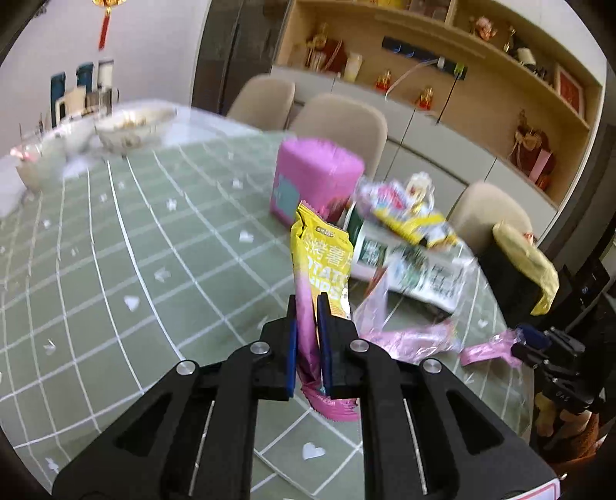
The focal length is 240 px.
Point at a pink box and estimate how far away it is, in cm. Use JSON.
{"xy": [319, 172], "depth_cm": 21.4}
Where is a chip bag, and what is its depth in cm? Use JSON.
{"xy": [322, 249], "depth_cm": 14.4}
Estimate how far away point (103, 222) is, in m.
0.198
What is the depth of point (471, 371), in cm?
17.9
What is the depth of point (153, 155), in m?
0.328
